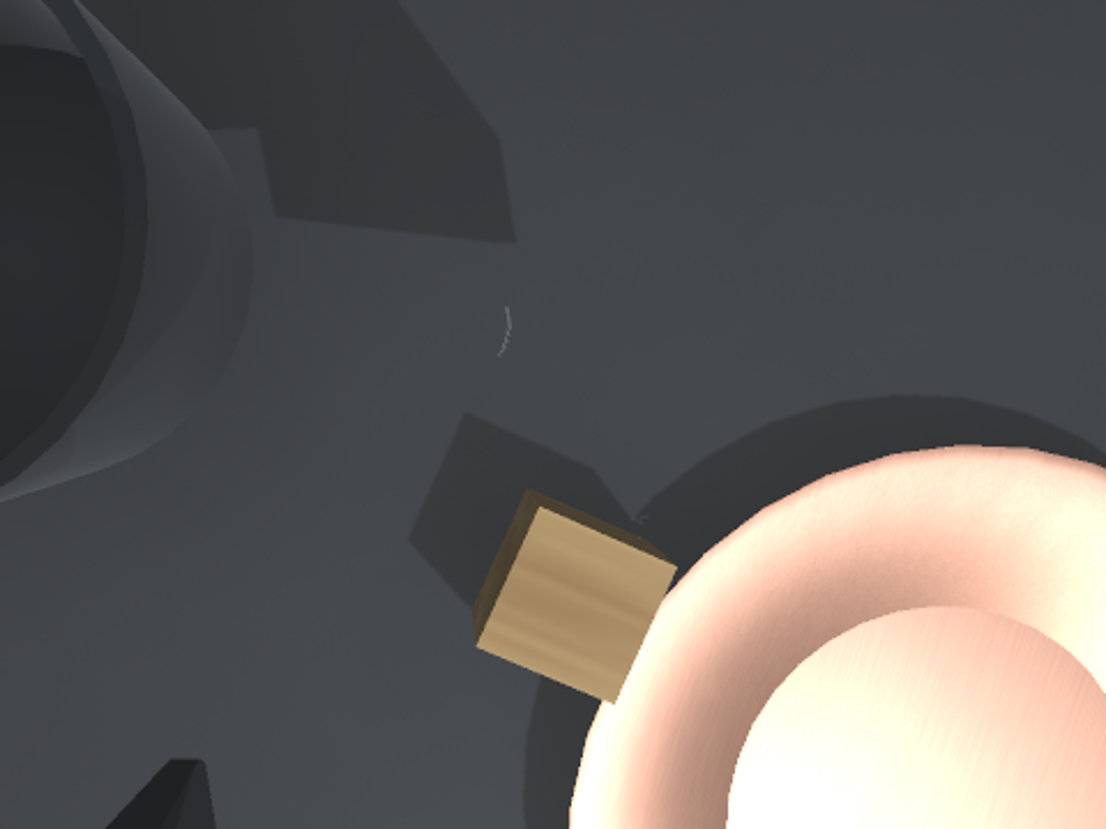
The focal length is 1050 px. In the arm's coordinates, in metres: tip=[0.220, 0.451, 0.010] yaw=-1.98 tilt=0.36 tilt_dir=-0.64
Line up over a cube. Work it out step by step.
Cube: pixel (570, 597)
Spot straight below the gripper: (564, 595)
Error right in the picture: about 0.001 m
Error up in the picture: about 0.000 m
Picture right, in the arm's axes = (cos(yaw), sin(yaw)) = (cos(-1.98), sin(-1.98)) = (-0.398, -0.917)
Picture up, in the arm's axes = (-sin(yaw), cos(yaw)) = (0.917, -0.398)
Move = error right * picture right + error up * picture up = 0.001 * (-0.398, -0.917) + 0.000 * (0.917, -0.398) = (0.000, -0.001) m
Goal = tip + move = (0.220, 0.451) + (0.000, -0.001) = (0.220, 0.450) m
Length of the move = sqrt(0.000^2 + (-0.001)^2) = 0.001 m
Lined up to begin with (within 0.02 m)? 0.001 < 0.02, so yes
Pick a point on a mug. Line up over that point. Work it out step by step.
Mug: pixel (1, 259)
Spot straight below the gripper: (564, 595)
Error right in the picture: about -0.110 m
Error up in the picture: about 0.066 m
Picture right, in the arm's axes = (cos(yaw), sin(yaw)) = (cos(-1.98), sin(-1.98)) = (-0.398, -0.917)
Picture up, in the arm's axes = (-sin(yaw), cos(yaw)) = (0.917, -0.398)
Move = error right * picture right + error up * picture up = -0.110 * (-0.398, -0.917) + 0.066 * (0.917, -0.398) = (0.104, 0.075) m
Goal = tip + move = (0.220, 0.451) + (0.104, 0.075) = (0.324, 0.526) m
Length of the move = sqrt(0.104^2 + 0.075^2) = 0.128 m
Lined up to begin with (within 0.02 m)? 0.128 >= 0.02, so no
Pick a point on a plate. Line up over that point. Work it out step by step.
Plate: pixel (943, 657)
Spot straight below the gripper: (564, 595)
Error right in the picture: about 0.087 m
Error up in the picture: about -0.021 m
Picture right, in the arm's axes = (cos(yaw), sin(yaw)) = (cos(-1.98), sin(-1.98)) = (-0.398, -0.917)
Picture up, in the arm's axes = (-sin(yaw), cos(yaw)) = (0.917, -0.398)
Move = error right * picture right + error up * picture up = 0.087 * (-0.398, -0.917) + (-0.021) * (0.917, -0.398) = (-0.054, -0.071) m
Goal = tip + move = (0.220, 0.451) + (-0.054, -0.071) = (0.166, 0.380) m
Length of the move = sqrt((-0.054)^2 + (-0.071)^2) = 0.089 m
Lined up to begin with (within 0.02 m)? 0.089 >= 0.02, so no
